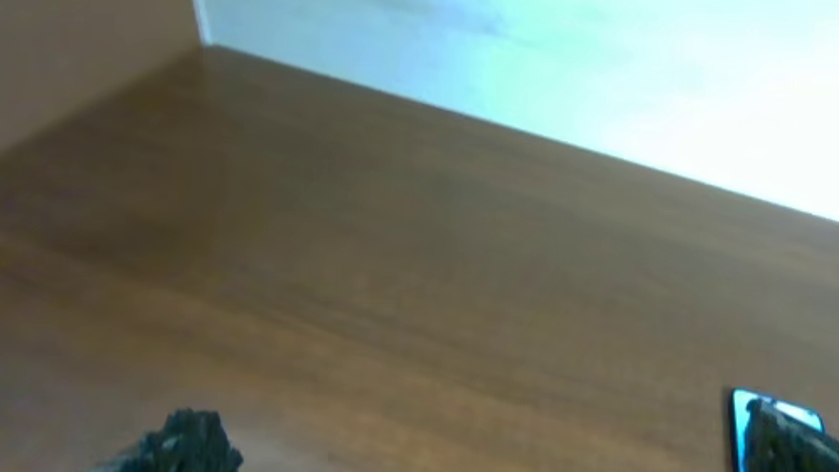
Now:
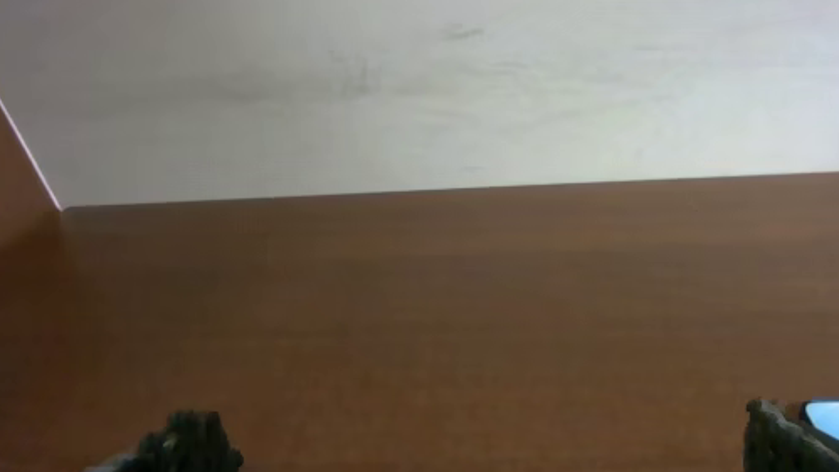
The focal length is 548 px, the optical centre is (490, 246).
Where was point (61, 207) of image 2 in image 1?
[207, 44]
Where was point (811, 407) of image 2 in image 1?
[740, 393]
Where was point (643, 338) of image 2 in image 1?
[647, 310]
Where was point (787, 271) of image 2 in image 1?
[769, 294]
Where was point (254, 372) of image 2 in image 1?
[371, 246]
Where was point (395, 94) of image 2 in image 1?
[516, 44]
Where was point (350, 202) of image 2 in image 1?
[449, 119]
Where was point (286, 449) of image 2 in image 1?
[393, 309]
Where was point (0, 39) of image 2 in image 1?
out of view
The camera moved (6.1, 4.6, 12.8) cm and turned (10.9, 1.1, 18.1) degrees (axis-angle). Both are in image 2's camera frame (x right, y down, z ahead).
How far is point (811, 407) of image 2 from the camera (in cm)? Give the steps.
Match in image 1: (740, 393)
Lens distortion: small
Without the rotation = (740, 393) rotated by (-10.9, -1.1, -18.1) degrees = (793, 418)
Shift in x = 793 - 811 = -18 px
Pixels from centre = 793 - 490 = 303 px
Depth = (focal length · move right - pixels from centre · move ahead) / shift = (548 · 6.1 - 303 · 12.8) / (-18) = (3342.8 - 3878.4) / (-18) = -535.6 / (-18) = 29.8 cm
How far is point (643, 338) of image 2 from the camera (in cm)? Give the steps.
Match in image 1: (647, 310)
Lens distortion: small
Without the rotation = (647, 310) rotated by (-10.9, -1.1, -18.1) degrees = (670, 364)
Shift in x = 670 - 643 = 27 px
Pixels from centre = 670 - 490 = 180 px
Depth = (focal length · move right - pixels from centre · move ahead) / shift = (548 · 6.1 - 180 · 12.8) / 27 = (3342.8 - 2304) / 27 = 1038.8 / 27 = 38.5 cm
